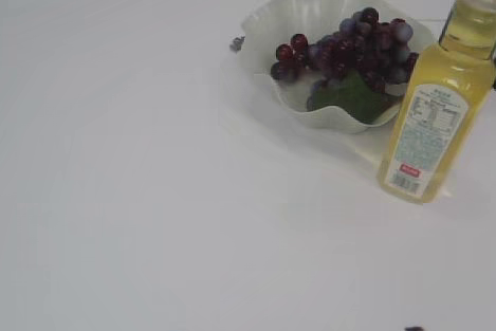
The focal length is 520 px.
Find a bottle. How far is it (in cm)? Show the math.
Position in the image: (455, 73)
Opposite edges: (412, 79), (479, 107)
Size in pixels = sqrt((479 - 412)**2 + (107 - 79)**2) = 73 px
Physical size ~ 5.5 cm
Depth = focal length * physical size / size in pixels = 520 * 5.5 / 73 = 39.2 cm
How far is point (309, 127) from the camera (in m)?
0.529
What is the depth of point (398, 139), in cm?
44.3
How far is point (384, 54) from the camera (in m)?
0.506
